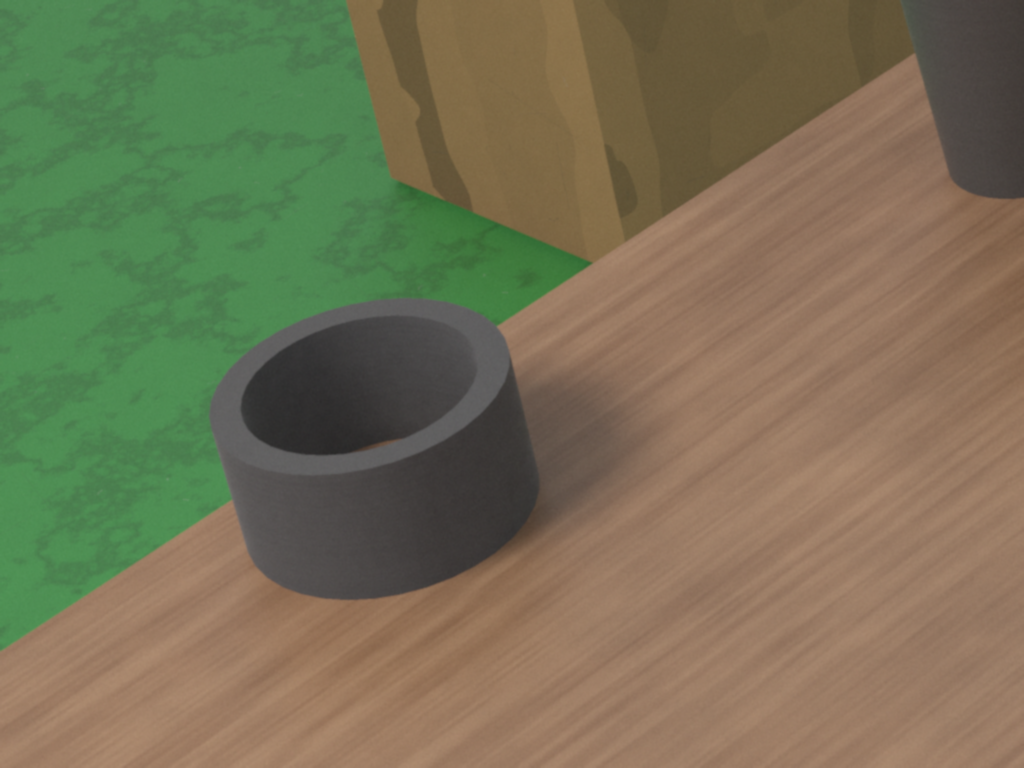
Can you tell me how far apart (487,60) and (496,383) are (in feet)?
4.952

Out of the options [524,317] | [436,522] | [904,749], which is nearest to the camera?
[904,749]

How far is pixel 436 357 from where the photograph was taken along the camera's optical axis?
1193mm

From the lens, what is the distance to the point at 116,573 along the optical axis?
2470mm

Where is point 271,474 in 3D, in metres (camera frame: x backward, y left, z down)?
(-1.131, 0.073, 0.028)

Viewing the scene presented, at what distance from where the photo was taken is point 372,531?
113.3 cm

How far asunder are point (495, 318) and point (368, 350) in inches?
56.72

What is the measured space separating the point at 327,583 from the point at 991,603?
207 millimetres

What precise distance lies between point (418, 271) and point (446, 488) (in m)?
1.585

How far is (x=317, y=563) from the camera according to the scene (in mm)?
1145

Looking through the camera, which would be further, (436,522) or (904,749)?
(436,522)

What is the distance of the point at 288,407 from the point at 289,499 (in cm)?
6.8

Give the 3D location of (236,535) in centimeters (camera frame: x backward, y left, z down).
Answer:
(-119.1, 8.8, 4.9)

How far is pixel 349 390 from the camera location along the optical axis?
3.957 ft

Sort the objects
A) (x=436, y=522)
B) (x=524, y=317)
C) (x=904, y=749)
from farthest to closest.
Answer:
1. (x=524, y=317)
2. (x=436, y=522)
3. (x=904, y=749)

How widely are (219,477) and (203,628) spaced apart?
4.567ft

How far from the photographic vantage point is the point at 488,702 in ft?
3.586

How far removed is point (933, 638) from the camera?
1.076 m

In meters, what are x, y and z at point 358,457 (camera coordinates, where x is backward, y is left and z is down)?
(-1.127, 0.047, 0.022)

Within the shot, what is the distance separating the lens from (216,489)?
2529 millimetres

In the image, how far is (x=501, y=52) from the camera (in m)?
2.618

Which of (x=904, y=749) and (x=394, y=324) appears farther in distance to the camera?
(x=394, y=324)
